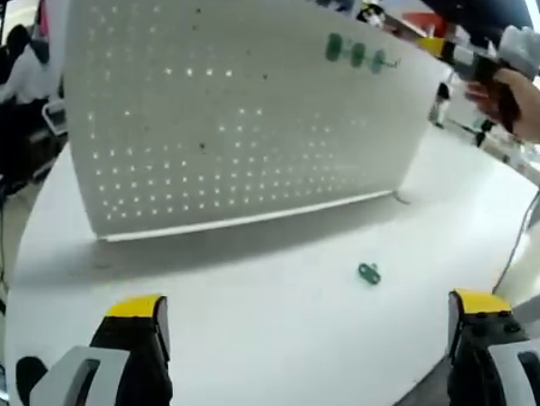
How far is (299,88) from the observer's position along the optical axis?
1.127 ft

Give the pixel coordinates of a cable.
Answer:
[515,245]

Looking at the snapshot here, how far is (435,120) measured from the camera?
5.969ft

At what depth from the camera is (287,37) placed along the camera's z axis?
0.939 ft

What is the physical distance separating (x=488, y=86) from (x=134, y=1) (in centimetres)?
46.6

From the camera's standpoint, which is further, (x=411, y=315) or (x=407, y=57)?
(x=407, y=57)

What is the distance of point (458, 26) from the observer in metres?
2.897

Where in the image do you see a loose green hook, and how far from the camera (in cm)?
[368,272], 37.7 cm

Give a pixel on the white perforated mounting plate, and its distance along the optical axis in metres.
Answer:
(218, 112), 0.319 metres

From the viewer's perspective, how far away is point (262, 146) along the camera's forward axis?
0.380 metres

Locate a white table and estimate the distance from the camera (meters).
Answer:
[278,363], 0.261 meters

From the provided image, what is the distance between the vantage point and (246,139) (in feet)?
1.185

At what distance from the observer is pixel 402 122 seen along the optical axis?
484 millimetres

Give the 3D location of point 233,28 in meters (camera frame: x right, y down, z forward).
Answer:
(-0.053, -0.208, 0.253)

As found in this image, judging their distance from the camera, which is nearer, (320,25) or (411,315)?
(320,25)

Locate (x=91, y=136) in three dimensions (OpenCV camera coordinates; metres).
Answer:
(-0.234, -0.075, 0.259)

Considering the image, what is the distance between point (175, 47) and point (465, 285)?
61.6 centimetres

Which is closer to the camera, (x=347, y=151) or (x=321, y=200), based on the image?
(x=347, y=151)

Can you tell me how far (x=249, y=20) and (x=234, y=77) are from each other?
76 mm

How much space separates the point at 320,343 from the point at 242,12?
16.66 inches

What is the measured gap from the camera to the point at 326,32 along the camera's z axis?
29.9 cm
